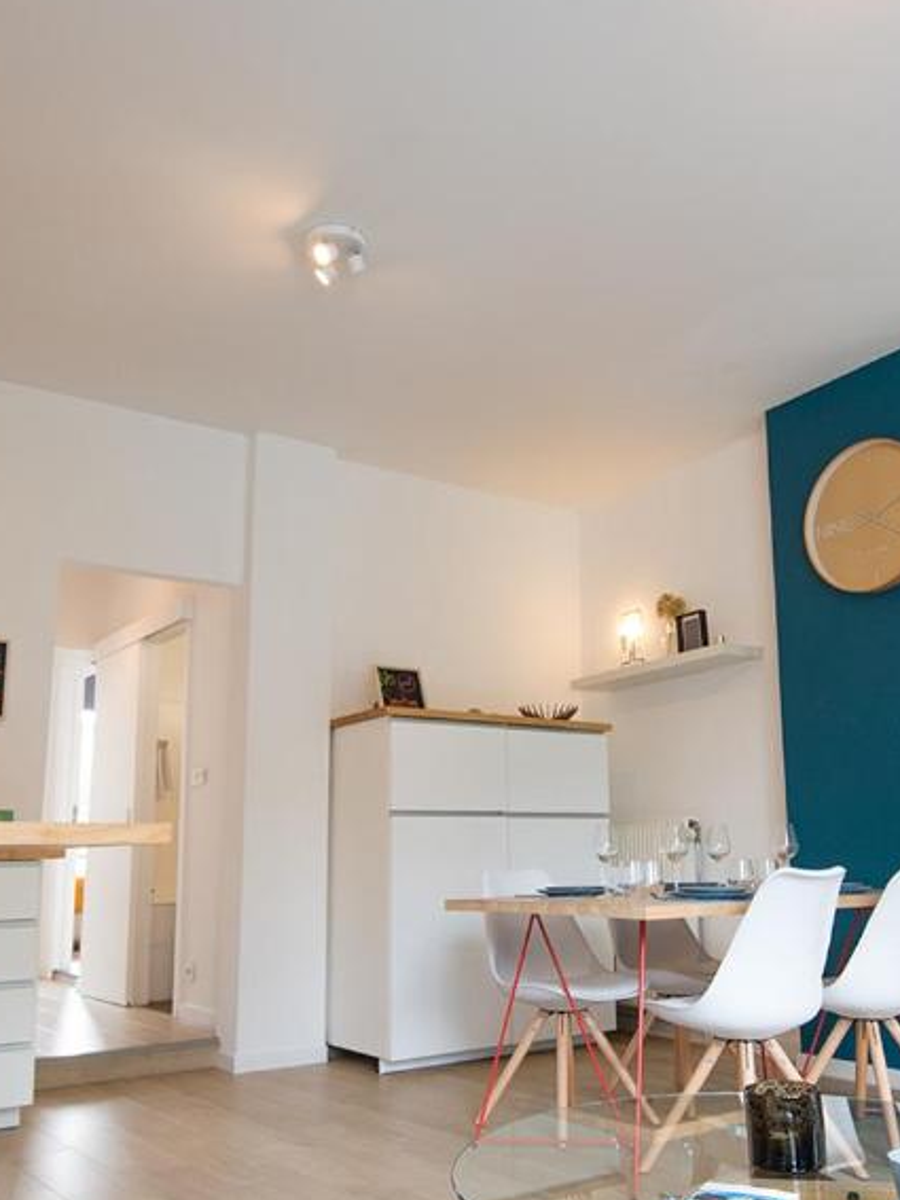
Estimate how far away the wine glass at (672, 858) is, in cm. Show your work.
Edges: (675, 821), (674, 886)
Actual size ≈ 22.8 cm
Apparent size = sqrt((675 - 674)^2 + (886 - 821)^2) = 65 px
Focal length ≈ 1100 px
Depth = focal length * actual size / apparent size = 1100 * 22.8 / 65 = 385.8 cm
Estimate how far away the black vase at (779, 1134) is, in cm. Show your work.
Edges: (784, 1080), (784, 1177)
Actual size ≈ 14.7 cm
Apparent size = 1177 - 1080 = 97 px
Depth = focal length * actual size / apparent size = 1100 * 14.7 / 97 = 166.7 cm
